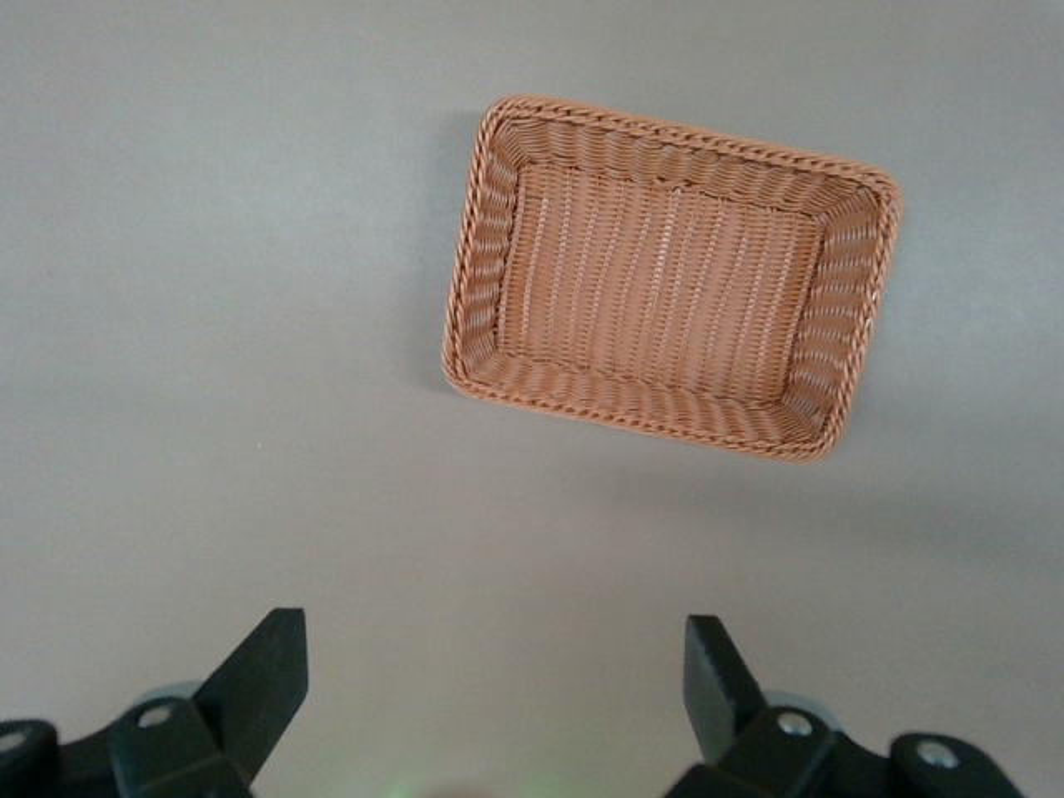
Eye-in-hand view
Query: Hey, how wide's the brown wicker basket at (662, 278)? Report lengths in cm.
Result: 24.3 cm
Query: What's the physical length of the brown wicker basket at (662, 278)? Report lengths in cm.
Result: 34.2 cm
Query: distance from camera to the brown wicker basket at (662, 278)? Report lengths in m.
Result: 0.578 m
